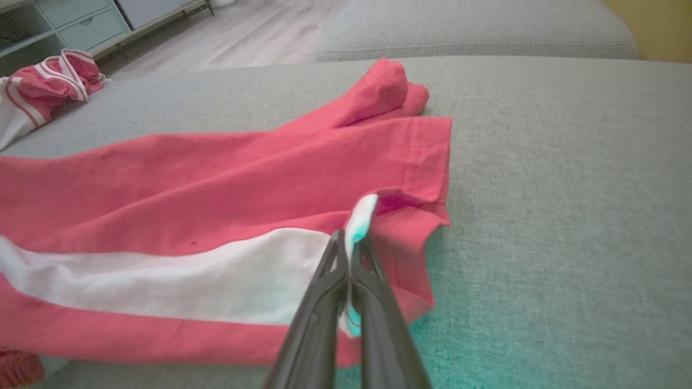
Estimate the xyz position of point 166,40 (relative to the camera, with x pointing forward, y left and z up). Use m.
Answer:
(2.088, 1.456, 1.426)

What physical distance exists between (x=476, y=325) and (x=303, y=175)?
0.327 ft

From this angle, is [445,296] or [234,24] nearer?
[445,296]

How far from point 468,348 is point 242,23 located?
266.3 cm

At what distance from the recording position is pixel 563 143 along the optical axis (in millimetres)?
165

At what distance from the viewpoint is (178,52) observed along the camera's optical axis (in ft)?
5.908

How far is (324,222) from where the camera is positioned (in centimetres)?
11.5

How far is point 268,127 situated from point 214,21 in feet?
9.307

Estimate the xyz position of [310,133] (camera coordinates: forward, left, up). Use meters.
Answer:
(0.141, 0.019, 0.044)

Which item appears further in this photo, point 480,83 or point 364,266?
point 480,83

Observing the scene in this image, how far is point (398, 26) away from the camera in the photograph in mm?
451

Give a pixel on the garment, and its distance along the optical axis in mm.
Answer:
(216, 178), 125 mm

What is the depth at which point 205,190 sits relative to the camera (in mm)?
124

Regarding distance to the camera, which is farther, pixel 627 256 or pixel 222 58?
pixel 222 58

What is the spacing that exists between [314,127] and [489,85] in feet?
0.536

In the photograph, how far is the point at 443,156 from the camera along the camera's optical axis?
126 millimetres

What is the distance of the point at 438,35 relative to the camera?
0.425m

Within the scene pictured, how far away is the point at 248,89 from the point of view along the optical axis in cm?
28.0
